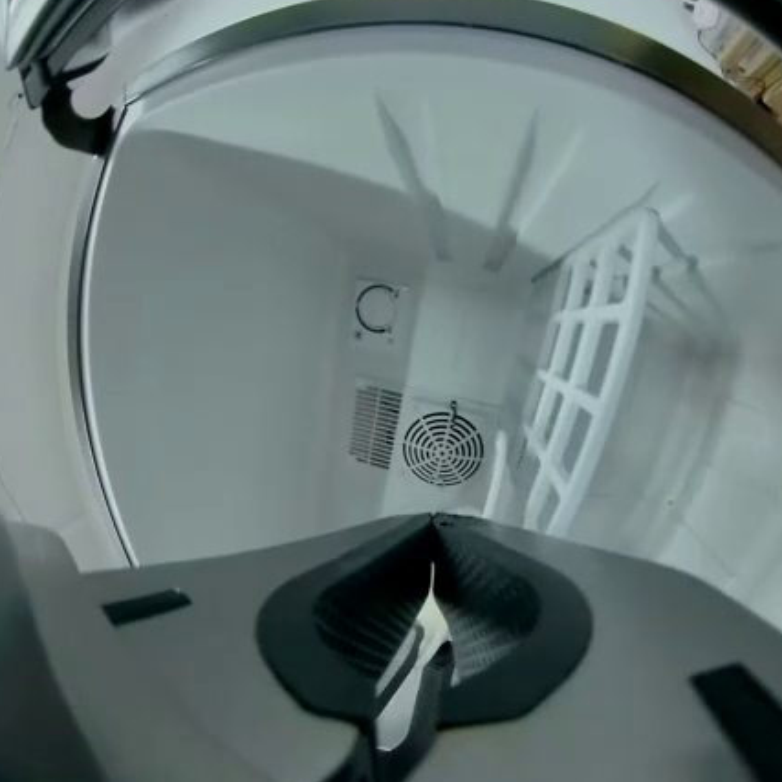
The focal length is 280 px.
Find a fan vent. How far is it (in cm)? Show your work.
Location: (442, 447)
Edge pixels: (421, 415), (465, 481)
Size in the image = √((465 − 421)² + (481 − 415)²) = 79 px
Physical size ≈ 8.1 cm
Distance from the camera = focal length × physical size / size in the image = 280 × 8.1 / 79 = 28.7 cm
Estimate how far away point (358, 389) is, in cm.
27.1
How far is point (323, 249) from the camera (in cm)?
19.4
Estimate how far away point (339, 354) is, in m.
0.265
